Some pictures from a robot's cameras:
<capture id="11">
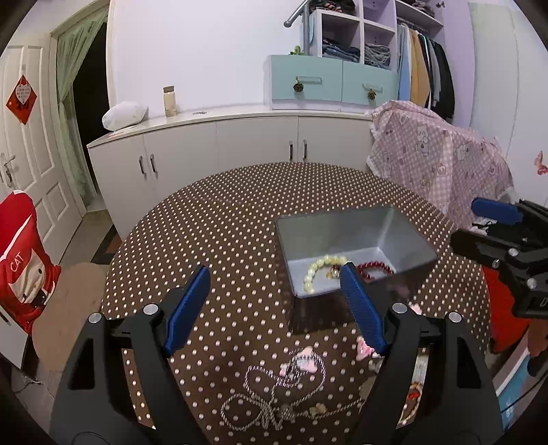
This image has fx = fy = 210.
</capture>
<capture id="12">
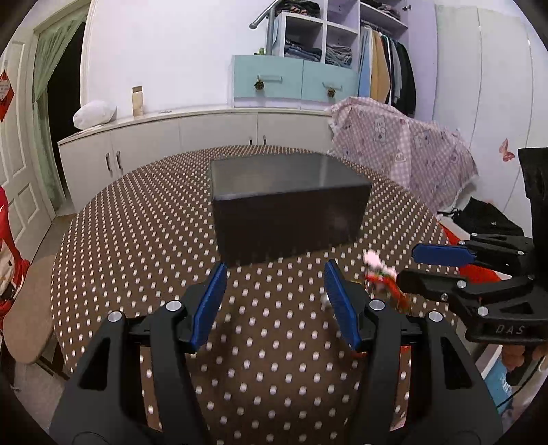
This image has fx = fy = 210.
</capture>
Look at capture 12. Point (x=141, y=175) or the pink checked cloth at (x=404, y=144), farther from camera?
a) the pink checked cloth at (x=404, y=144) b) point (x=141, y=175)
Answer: a) the pink checked cloth at (x=404, y=144)
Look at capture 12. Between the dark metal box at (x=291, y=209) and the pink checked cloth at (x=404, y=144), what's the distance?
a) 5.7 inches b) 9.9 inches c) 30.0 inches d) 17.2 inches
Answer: c) 30.0 inches
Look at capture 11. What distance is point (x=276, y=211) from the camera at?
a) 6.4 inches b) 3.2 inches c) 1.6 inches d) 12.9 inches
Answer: d) 12.9 inches
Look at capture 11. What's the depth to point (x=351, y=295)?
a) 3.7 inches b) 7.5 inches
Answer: a) 3.7 inches
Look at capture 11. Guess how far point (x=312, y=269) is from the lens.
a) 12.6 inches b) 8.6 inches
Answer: b) 8.6 inches
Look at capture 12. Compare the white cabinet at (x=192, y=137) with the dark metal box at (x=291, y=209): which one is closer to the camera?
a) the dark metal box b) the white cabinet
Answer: a) the dark metal box
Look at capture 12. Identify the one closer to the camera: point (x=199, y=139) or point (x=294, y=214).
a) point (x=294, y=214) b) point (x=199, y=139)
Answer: a) point (x=294, y=214)
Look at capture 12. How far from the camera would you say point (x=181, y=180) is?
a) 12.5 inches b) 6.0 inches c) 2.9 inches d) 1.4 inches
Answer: a) 12.5 inches
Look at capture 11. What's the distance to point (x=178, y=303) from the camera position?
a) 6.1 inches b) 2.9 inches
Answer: b) 2.9 inches
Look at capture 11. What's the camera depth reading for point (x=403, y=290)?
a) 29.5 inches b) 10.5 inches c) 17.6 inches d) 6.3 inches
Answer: d) 6.3 inches
